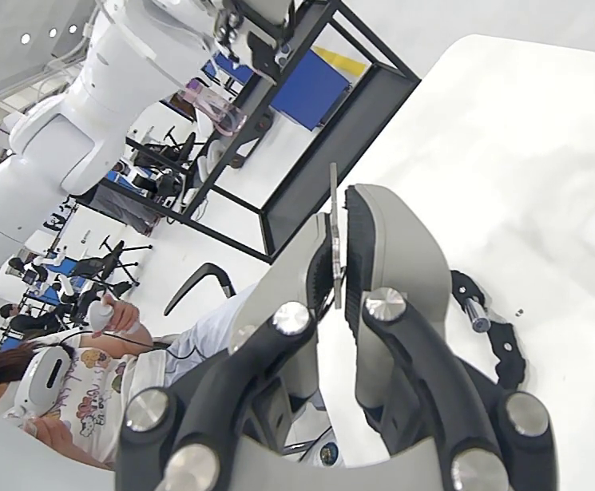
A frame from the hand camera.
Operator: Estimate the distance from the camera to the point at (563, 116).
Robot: Looks like 0.42 metres.
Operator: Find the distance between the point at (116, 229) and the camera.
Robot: Around 5.29 metres.
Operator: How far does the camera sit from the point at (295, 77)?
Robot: It's roughly 2.28 metres from the lens.
